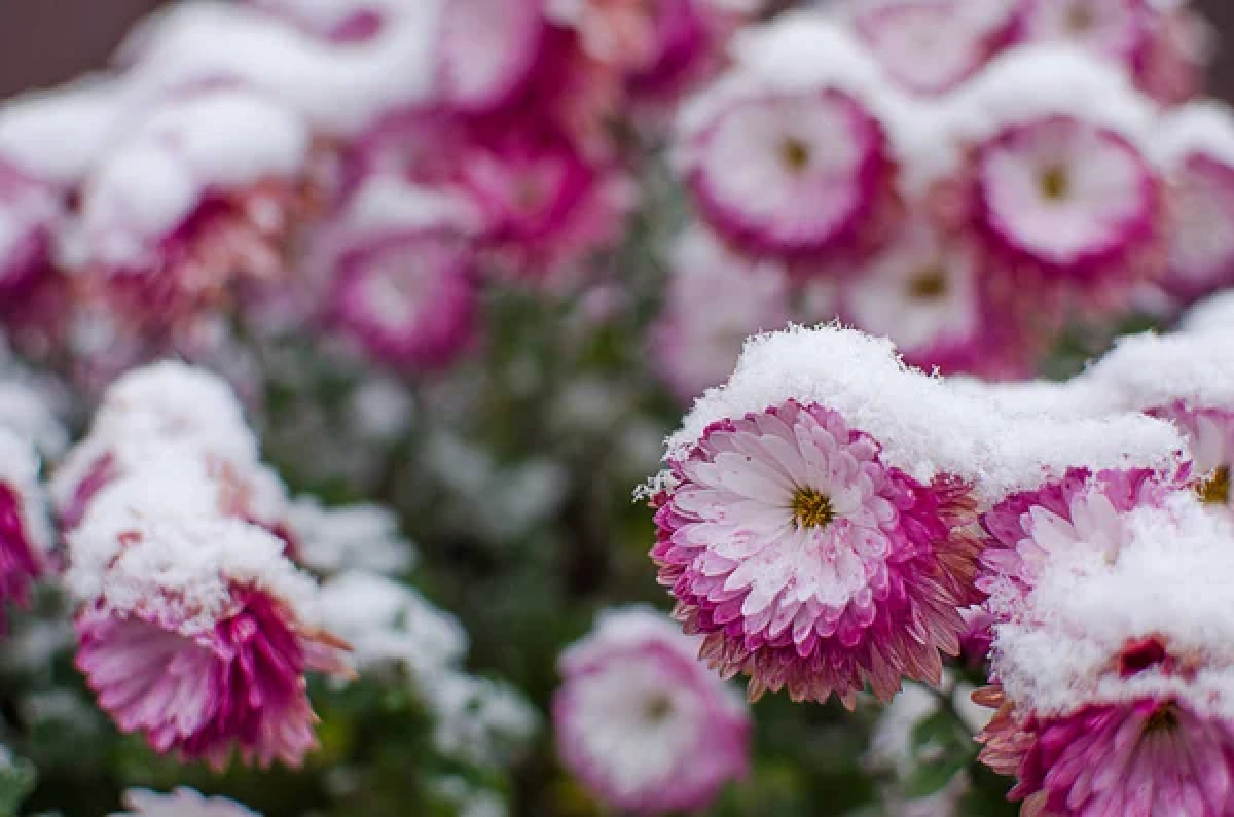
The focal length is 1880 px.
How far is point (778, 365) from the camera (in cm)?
28.0
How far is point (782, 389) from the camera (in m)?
0.28
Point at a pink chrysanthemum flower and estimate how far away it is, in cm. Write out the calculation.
Position in the image: (813, 558)
Opposite edges: (673, 480), (957, 632)
Span in pixels = √((957 - 673)² + (632 - 480)²) = 322 px
Actual span ≈ 4.7 cm
Distance from the camera = focal length × actual span / span in pixels = 1880 × 4.7 / 322 = 27.4 cm
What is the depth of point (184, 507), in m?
0.32
